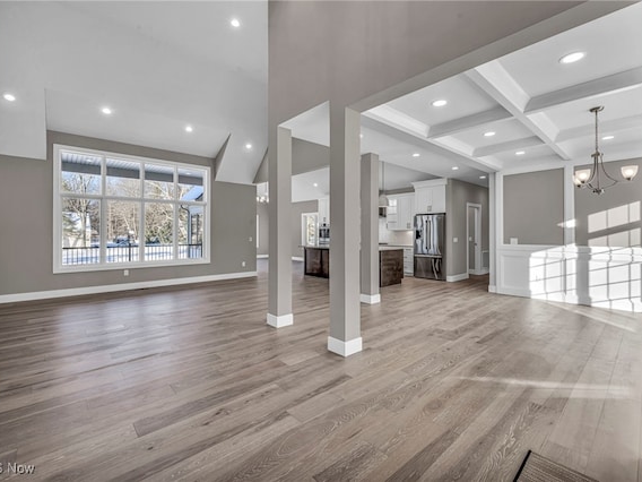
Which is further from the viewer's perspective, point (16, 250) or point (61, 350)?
point (16, 250)

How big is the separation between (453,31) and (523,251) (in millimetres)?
5170

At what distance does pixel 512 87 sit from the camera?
3250 millimetres

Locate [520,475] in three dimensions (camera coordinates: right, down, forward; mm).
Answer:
(1005, 1178, 1536)

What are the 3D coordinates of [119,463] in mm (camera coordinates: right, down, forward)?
(-1063, 1176, 1708)

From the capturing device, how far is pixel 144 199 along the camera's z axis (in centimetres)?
745

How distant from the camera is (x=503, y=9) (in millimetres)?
1870

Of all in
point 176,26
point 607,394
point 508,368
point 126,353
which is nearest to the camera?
point 607,394

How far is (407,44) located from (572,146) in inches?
164

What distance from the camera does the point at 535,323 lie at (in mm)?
4117

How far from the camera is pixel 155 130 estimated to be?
270 inches

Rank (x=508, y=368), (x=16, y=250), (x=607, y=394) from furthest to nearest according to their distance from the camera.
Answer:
1. (x=16, y=250)
2. (x=508, y=368)
3. (x=607, y=394)

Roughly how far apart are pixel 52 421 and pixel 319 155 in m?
5.86

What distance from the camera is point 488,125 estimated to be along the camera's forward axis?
13.6ft

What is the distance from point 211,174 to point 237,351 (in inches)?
242

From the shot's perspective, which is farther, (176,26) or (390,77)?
(176,26)

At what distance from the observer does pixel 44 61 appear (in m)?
4.74

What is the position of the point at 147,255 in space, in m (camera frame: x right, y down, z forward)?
(-4.02, 0.33, 7.49)

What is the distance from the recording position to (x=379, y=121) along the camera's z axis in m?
3.93

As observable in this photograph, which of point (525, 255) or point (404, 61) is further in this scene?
point (525, 255)

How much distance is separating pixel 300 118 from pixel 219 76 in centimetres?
303

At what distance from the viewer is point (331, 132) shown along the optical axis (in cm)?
315

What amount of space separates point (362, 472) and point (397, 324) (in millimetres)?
2684
